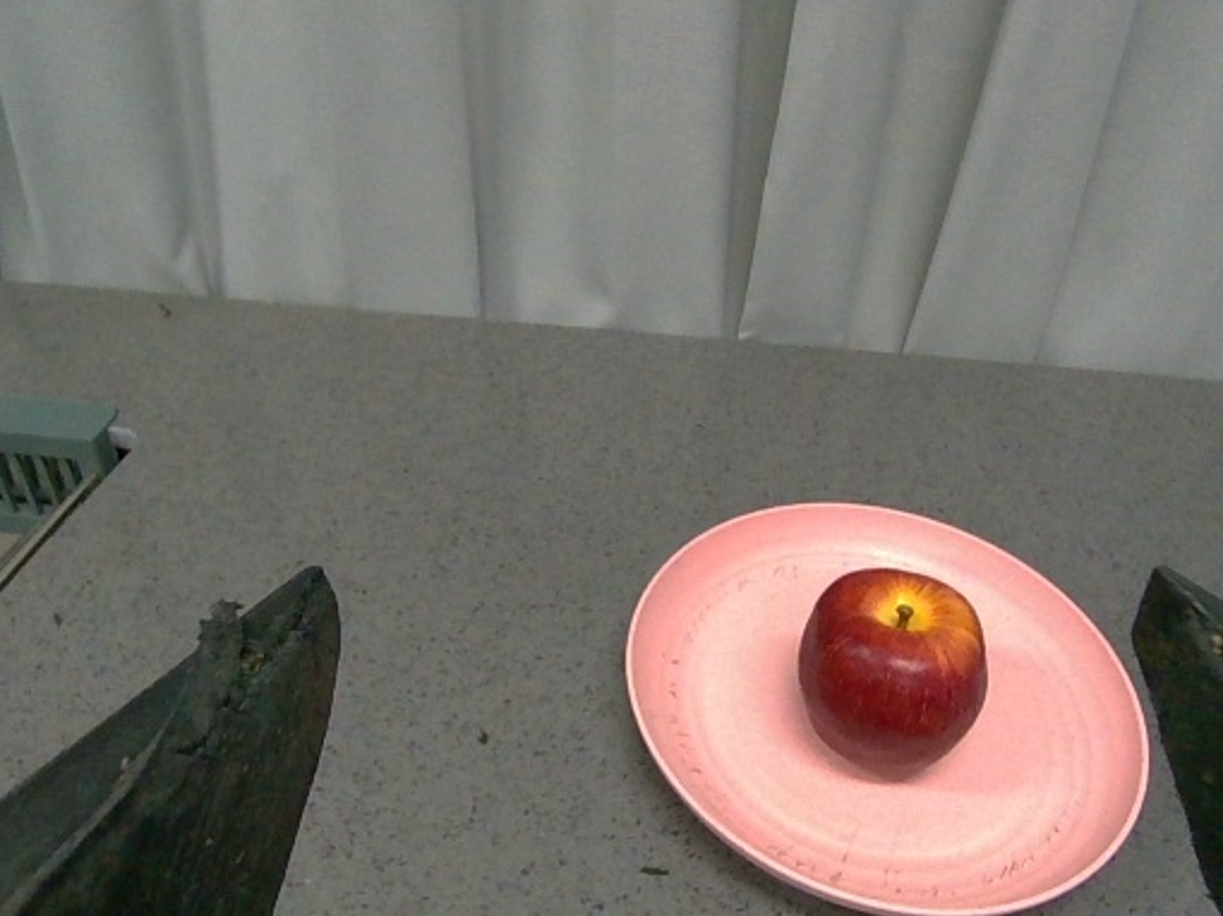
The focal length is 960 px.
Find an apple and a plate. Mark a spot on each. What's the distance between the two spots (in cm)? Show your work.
Apple: pixel (893, 651), depth ≈ 37.6 cm
Plate: pixel (1027, 806), depth ≈ 39.9 cm
Offset in the image plane ≈ 9.5 cm
Depth offset = 39.9 - 37.6 = 2.3 cm
Straight-line distance = sqrt(offset in the image plane^2 + depth offset^2) = sqrt(9.5^2 + 2.3^2) = 9.8 cm
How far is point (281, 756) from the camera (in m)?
0.085
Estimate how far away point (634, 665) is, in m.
0.425
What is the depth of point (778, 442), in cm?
63.1
